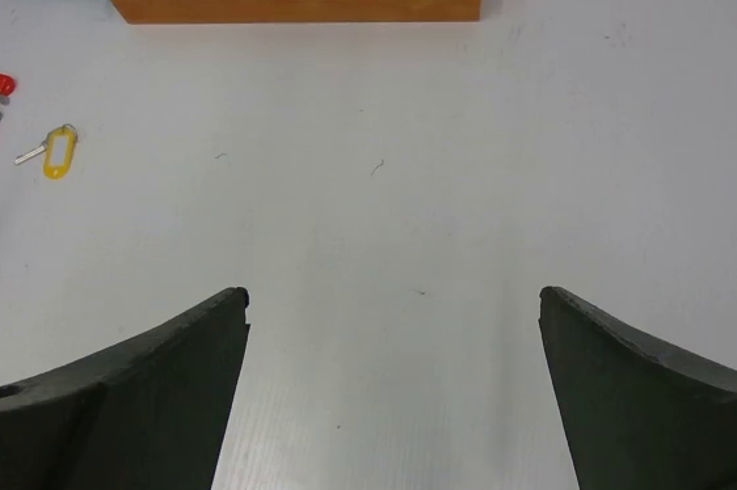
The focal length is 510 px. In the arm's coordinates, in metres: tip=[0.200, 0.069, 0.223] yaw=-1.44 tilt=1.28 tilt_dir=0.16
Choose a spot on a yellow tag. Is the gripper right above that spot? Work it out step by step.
Yellow tag: pixel (63, 138)
Spot straight below the gripper: (425, 382)
Offset right in the picture ≈ -0.319 m
Offset up in the picture ≈ 0.214 m
Picture right, in the arm's axes = (cos(yaw), sin(yaw)) = (cos(-1.44), sin(-1.44)) = (0.130, -0.991)
Picture up, in the arm's axes = (-sin(yaw), cos(yaw)) = (0.991, 0.130)
Move = offset right × picture right + offset up × picture up = -0.319 × (0.130, -0.991) + 0.214 × (0.991, 0.130) = (0.171, 0.344) m
New position = tip + move = (0.200, 0.069) + (0.171, 0.344) = (0.371, 0.413) m
Distance to move = √(0.171² + 0.344²) = 0.384 m
Lined up (within 0.02 m)? 0.384 ≥ 0.02, so no
